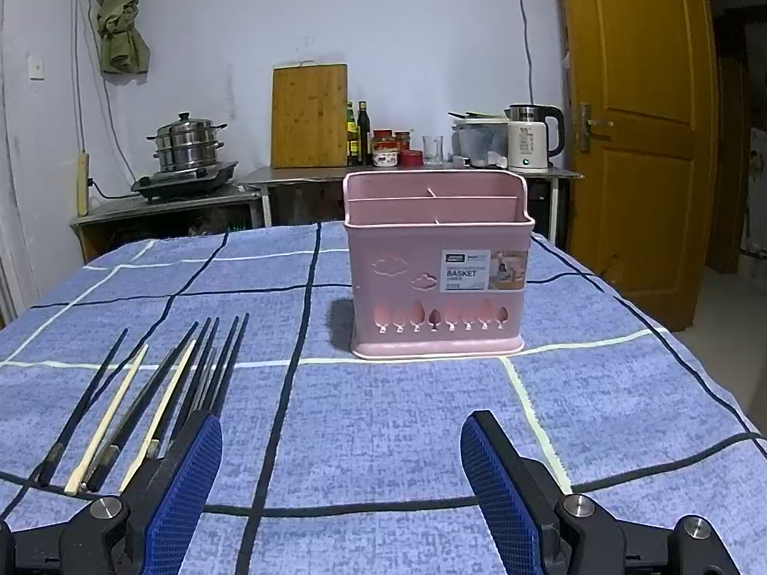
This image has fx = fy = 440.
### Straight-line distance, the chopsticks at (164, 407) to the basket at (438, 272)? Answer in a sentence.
The 3D distance between the chopsticks and the basket comes to 228 millimetres.

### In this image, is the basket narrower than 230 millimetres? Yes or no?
Yes.

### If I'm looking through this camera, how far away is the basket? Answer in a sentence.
The camera sees the basket at a depth of 324 millimetres.

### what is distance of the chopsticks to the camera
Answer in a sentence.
The range from the camera to the chopsticks is 302 millimetres.

